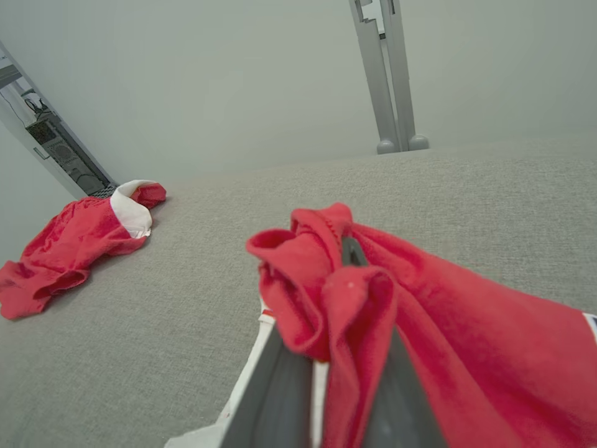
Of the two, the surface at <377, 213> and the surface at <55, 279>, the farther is the surface at <55, 279>.
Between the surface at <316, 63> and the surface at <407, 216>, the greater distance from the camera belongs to the surface at <316, 63>.
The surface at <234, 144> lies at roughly 81.2 centimetres from the camera.
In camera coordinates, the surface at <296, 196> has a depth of 34.6 centimetres.
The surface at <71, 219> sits 49.2 centimetres from the camera.
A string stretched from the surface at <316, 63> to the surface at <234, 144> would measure 31.4 centimetres.
